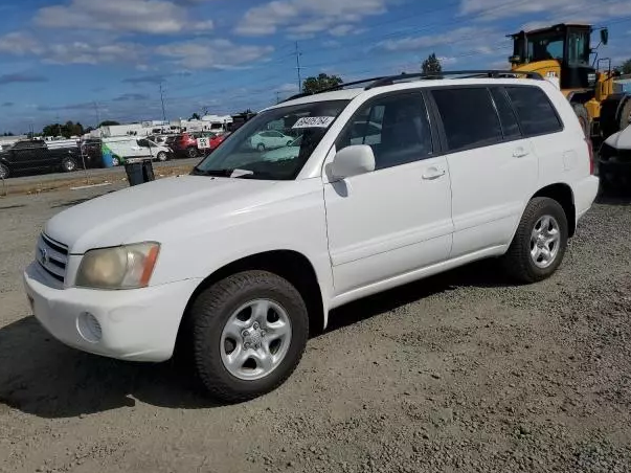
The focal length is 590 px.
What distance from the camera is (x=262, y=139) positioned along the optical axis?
4.49 m

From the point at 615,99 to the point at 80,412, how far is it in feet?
48.3

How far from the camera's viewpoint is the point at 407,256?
4.19m

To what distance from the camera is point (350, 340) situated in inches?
170

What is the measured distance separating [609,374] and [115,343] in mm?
2867

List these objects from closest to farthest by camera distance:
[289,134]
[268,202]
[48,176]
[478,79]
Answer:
[268,202], [289,134], [478,79], [48,176]

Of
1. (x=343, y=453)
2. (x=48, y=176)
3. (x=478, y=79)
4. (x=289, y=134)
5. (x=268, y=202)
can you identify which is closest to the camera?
(x=343, y=453)

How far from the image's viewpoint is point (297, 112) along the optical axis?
175 inches

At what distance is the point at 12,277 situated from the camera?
661 cm

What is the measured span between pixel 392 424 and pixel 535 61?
46.1 feet

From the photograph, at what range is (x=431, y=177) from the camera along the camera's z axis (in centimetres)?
427

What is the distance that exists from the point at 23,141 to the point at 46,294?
31739 millimetres

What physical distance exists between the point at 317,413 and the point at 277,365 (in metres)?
0.41

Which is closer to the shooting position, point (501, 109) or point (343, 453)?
point (343, 453)

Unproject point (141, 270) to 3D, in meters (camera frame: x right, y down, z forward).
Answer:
(-0.93, 0.18, 3.13)

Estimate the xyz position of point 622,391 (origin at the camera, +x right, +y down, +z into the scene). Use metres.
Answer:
(1.73, 0.88, 3.32)

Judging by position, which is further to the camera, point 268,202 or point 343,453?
point 268,202

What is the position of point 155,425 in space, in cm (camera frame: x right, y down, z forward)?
(-91, 107, 332)

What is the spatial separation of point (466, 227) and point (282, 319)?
5.72 ft

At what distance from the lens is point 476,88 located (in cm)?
484

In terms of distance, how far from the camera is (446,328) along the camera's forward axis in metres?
4.42

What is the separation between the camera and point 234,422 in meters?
3.29

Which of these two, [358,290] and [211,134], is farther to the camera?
[211,134]
